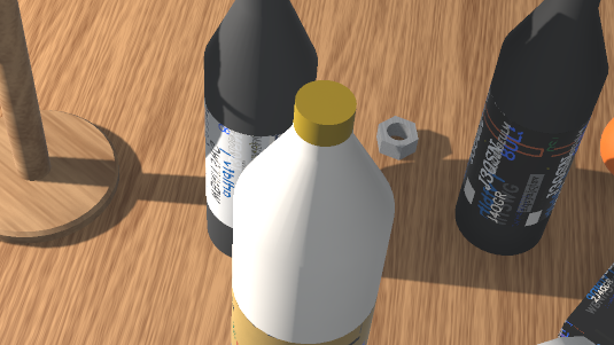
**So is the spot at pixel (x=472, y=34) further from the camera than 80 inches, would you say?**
no

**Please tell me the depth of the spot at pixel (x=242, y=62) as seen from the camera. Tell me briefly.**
Approximately 26.2 inches.

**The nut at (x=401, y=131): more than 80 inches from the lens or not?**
no

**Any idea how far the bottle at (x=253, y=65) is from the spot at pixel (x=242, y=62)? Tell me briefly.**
Approximately 0.3 inches.

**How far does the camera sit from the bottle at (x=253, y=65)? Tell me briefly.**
Roughly 26.2 inches.

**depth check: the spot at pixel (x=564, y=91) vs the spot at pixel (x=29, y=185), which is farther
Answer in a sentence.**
That's the spot at pixel (x=29, y=185).

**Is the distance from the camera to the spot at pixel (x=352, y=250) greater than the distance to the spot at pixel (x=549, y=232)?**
no

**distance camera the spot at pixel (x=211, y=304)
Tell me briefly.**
Looks like 31.2 inches.

